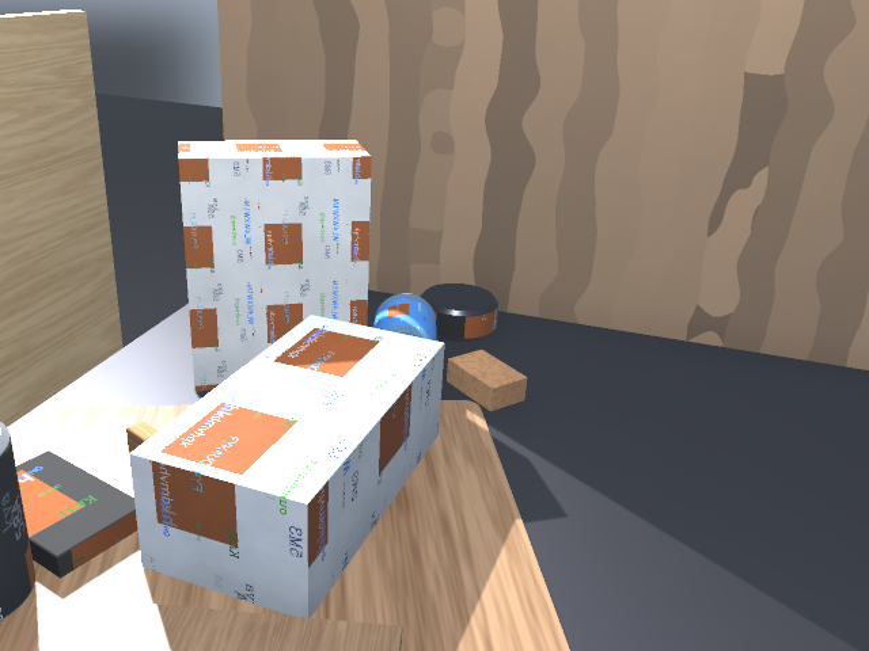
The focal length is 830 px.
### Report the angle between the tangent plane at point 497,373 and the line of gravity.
about 90 deg

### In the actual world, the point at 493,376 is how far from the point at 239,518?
about 32.0 cm

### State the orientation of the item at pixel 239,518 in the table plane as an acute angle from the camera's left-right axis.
about 70 deg

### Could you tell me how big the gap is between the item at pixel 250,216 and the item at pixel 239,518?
about 4.5 cm

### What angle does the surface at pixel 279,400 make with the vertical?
about 90 deg

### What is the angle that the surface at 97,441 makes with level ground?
about 0 deg

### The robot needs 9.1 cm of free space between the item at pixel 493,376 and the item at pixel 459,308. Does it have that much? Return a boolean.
false

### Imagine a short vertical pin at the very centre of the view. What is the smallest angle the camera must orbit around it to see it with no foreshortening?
about 24 deg

